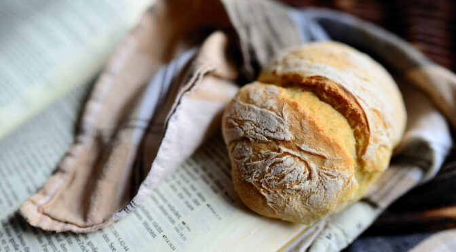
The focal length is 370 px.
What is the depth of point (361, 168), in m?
0.193
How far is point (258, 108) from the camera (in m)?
0.192
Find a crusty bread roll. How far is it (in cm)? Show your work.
Pixel: (313, 131)
Edges: (242, 200), (379, 65)
Span in pixels = sqrt((379 - 242)**2 + (200 - 65)**2) = 192 px
True span ~ 9.8 cm
Distance = focal length * true span / span in pixels = 370 * 9.8 / 192 = 18.9 cm
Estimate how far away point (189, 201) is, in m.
0.203
